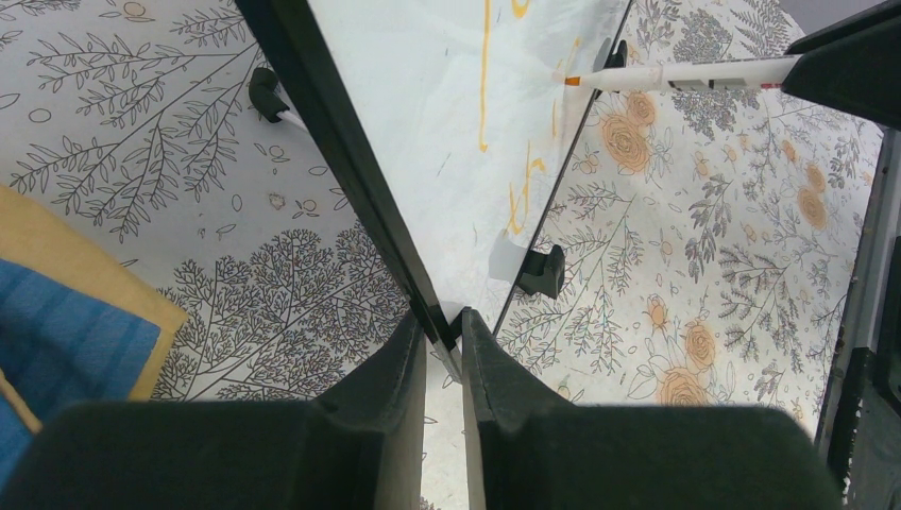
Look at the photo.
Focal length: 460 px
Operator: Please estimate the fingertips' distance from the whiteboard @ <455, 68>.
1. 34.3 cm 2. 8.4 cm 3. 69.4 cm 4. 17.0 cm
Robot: 2
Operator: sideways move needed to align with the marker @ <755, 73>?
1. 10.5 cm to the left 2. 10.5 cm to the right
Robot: 2
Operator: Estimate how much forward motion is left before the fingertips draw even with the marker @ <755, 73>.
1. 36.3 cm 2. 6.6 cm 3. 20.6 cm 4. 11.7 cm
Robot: 2
